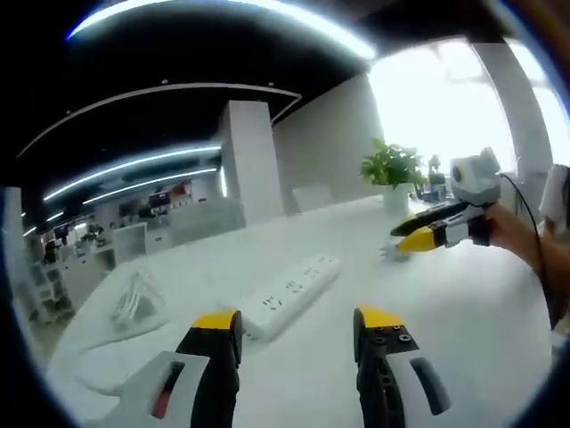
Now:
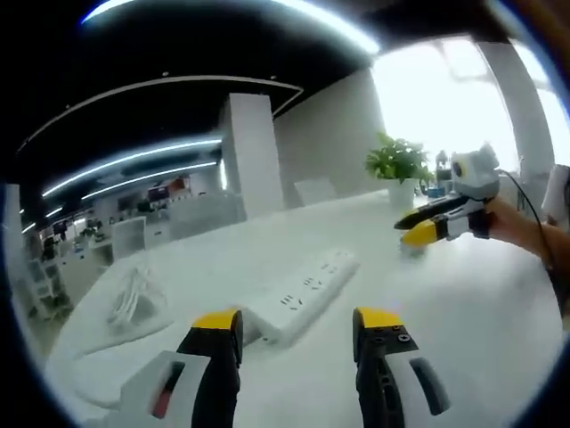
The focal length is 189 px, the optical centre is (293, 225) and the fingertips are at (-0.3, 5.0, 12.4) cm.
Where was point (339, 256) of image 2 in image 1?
[324, 262]
